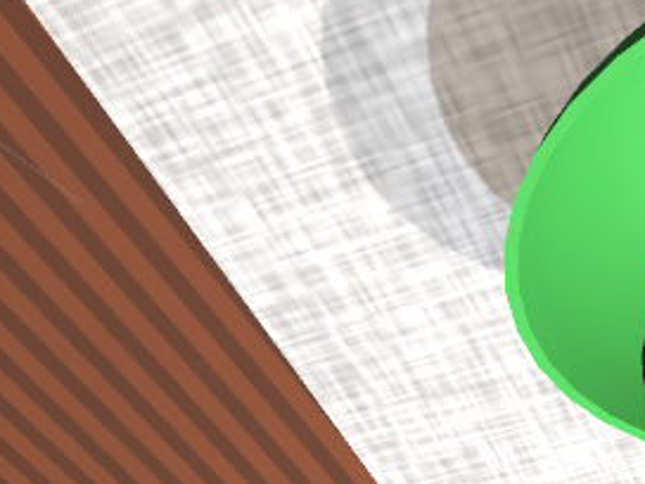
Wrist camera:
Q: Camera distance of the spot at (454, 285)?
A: 32.6 cm
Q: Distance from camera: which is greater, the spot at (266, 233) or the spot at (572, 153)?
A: the spot at (266, 233)
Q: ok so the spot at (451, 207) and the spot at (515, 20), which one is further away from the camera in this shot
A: the spot at (451, 207)
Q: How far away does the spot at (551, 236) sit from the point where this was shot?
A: 27.4 cm
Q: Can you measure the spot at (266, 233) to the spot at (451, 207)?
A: 5.0 cm
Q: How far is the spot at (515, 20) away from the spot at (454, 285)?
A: 8.8 cm
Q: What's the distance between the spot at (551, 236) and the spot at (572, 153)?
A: 2.2 cm
